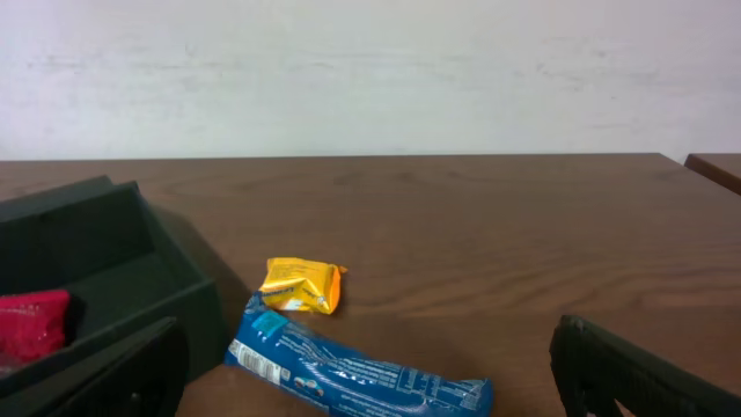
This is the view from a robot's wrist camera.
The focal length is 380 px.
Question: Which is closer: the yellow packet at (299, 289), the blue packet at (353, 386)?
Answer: blue packet

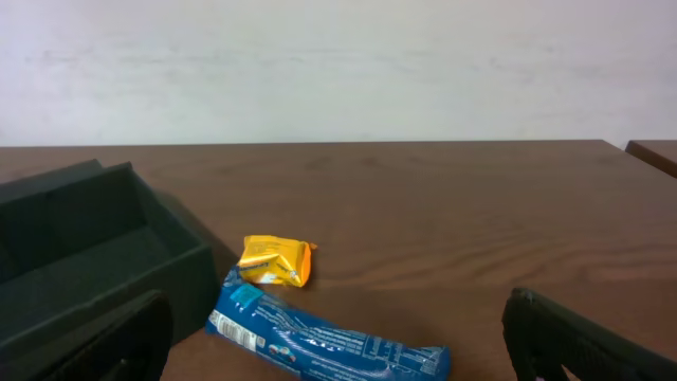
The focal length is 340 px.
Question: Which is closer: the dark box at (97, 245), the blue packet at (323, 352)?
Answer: blue packet

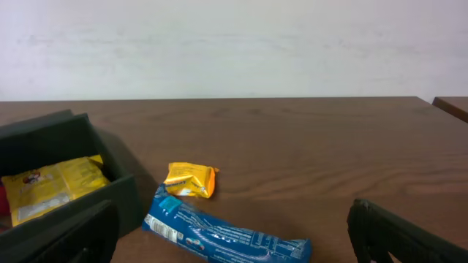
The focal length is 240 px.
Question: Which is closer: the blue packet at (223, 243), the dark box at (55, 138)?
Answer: blue packet

